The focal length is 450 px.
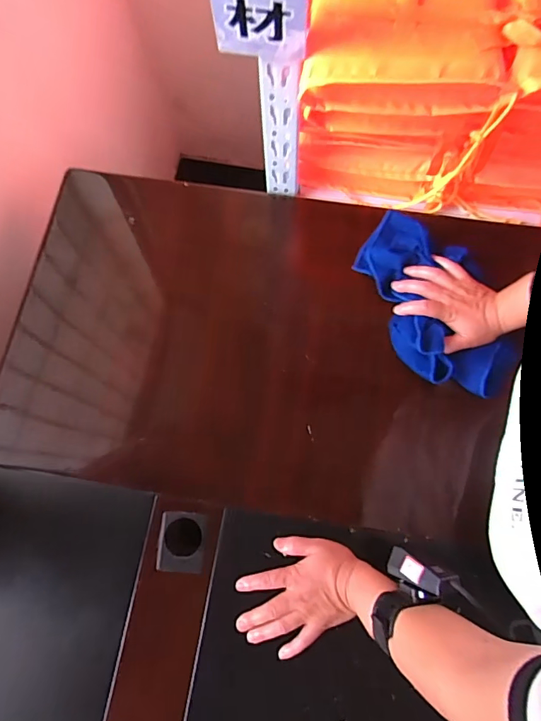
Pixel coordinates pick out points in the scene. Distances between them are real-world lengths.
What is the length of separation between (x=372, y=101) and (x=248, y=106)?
1020mm

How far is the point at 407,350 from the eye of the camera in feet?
2.059

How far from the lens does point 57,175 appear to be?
4.568 ft

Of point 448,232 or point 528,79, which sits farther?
point 448,232

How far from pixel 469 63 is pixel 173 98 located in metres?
1.116

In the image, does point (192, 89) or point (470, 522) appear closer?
point (470, 522)

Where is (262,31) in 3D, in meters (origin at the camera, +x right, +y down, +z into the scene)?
(-0.008, -0.352, 0.480)

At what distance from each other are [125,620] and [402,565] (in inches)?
14.07

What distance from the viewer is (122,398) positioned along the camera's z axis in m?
2.138

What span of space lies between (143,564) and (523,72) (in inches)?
28.84

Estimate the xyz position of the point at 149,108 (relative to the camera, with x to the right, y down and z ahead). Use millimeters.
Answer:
(-371, -774, 1380)

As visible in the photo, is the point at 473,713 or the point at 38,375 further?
the point at 38,375

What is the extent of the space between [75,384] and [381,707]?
1.545 m

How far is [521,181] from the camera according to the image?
0.683 metres

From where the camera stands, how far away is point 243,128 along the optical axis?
1.463m

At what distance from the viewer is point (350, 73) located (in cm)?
49.3

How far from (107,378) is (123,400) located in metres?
0.200

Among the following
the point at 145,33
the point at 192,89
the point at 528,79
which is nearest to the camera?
the point at 528,79

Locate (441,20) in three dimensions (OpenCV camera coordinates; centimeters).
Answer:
(18.7, -37.4, 49.3)

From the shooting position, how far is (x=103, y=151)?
1440 mm

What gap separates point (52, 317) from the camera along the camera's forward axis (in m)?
1.553

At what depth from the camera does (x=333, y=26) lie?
50.4 centimetres

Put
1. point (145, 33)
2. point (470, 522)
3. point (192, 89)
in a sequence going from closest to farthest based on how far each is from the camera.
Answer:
point (470, 522), point (145, 33), point (192, 89)
